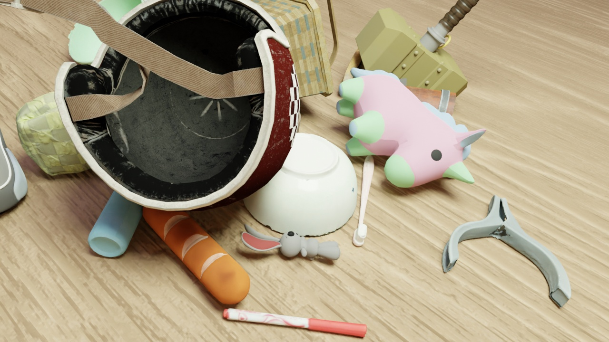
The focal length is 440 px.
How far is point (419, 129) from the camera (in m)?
0.57
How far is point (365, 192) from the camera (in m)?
0.58
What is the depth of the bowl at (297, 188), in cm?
55.7
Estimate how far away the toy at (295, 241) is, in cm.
49.4
